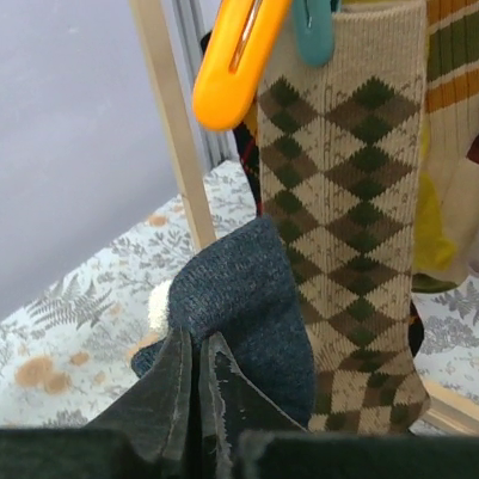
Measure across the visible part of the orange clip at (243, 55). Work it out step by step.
Actual size ~ 1.4 cm
Edge pixels: (210, 44), (265, 63)
Size in pixels = sqrt((265 - 210)**2 + (63 - 44)**2) = 58 px
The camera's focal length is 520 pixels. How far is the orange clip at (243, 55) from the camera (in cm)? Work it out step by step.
Distance = focal length * actual size / size in pixels = 520 * 1.4 / 58 = 12.6 cm
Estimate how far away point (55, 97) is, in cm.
67.9
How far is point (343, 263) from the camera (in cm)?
25.6
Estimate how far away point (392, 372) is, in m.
0.298
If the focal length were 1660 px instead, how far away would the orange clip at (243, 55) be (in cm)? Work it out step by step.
Distance = focal length * actual size / size in pixels = 1660 * 1.4 / 58 = 40.1 cm
